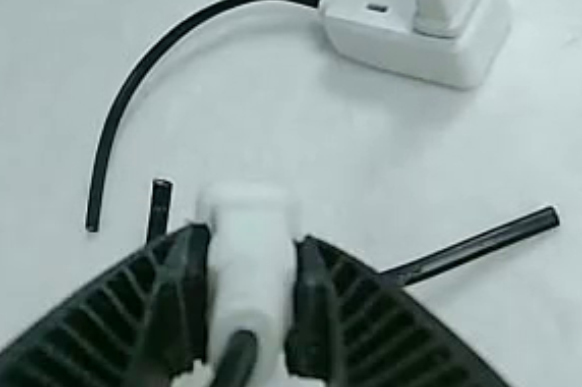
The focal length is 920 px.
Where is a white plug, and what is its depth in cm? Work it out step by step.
Position in the image: (243, 218)
Edges: (210, 283), (294, 283)
Size in the image = 294 - 210 = 84 px
Physical size: about 1.2 cm
Depth = focal length * physical size / size in the image = 920 * 1.2 / 84 = 13.1 cm
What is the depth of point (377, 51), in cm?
26.8
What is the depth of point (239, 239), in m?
0.14
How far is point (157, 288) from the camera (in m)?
0.12
